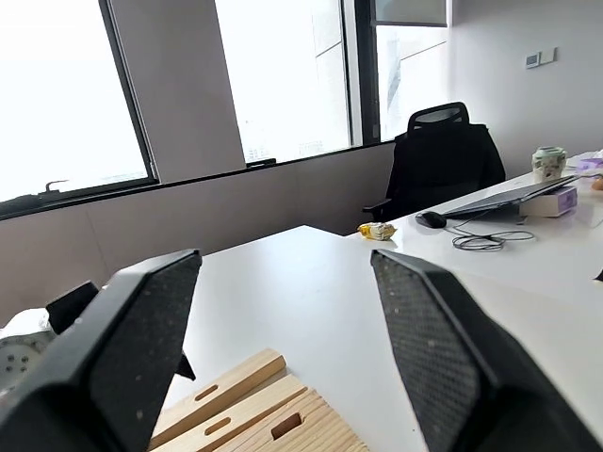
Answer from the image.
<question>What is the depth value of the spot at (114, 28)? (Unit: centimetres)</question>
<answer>About 122.7 centimetres.</answer>
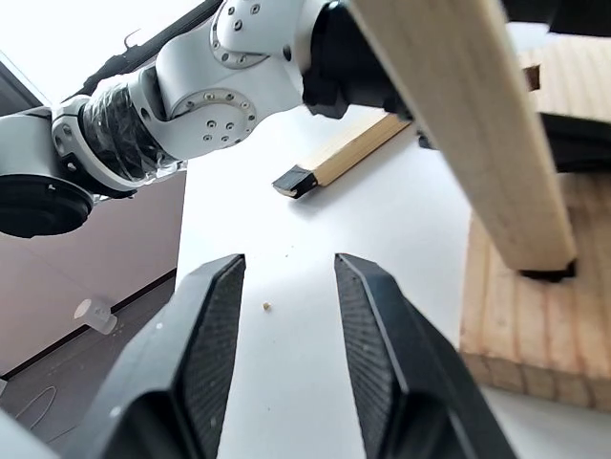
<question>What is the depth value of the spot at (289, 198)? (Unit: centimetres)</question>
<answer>About 27.7 centimetres.</answer>
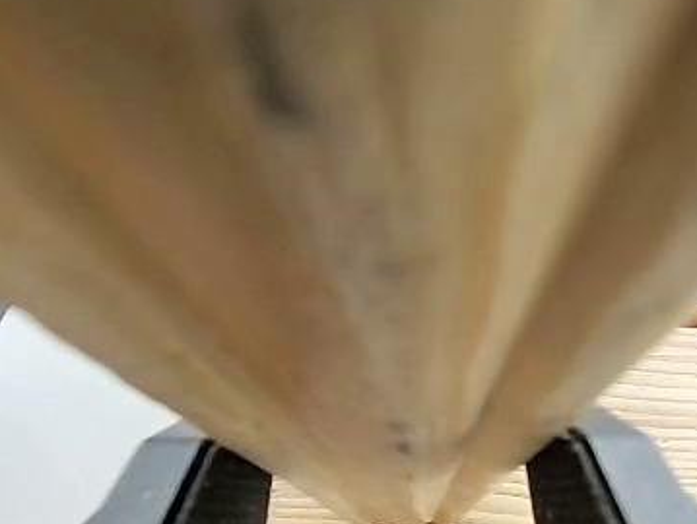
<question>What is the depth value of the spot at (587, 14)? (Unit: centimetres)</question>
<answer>About 4.0 centimetres.</answer>
